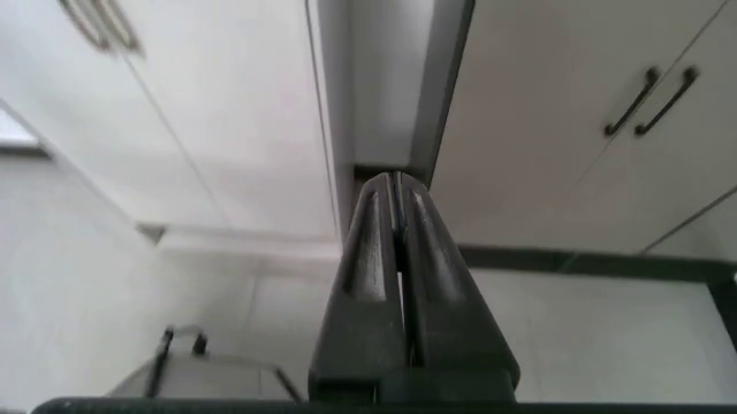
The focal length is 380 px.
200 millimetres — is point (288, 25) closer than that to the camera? No
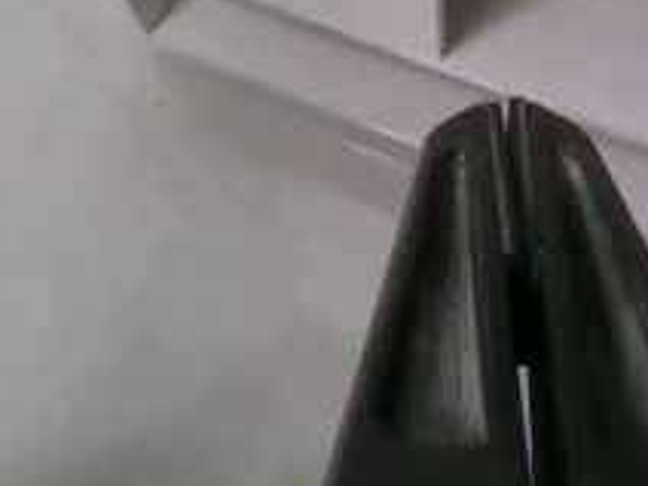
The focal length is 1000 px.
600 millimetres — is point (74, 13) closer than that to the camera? No
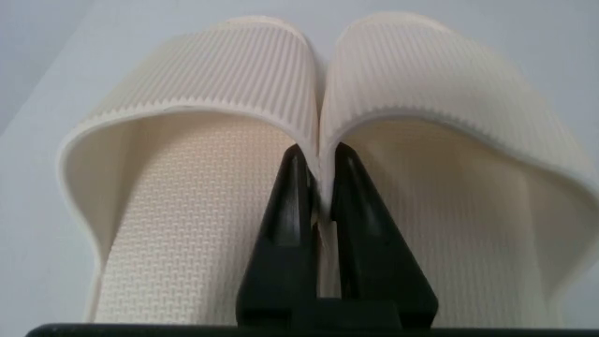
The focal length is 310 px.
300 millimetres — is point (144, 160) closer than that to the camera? Yes
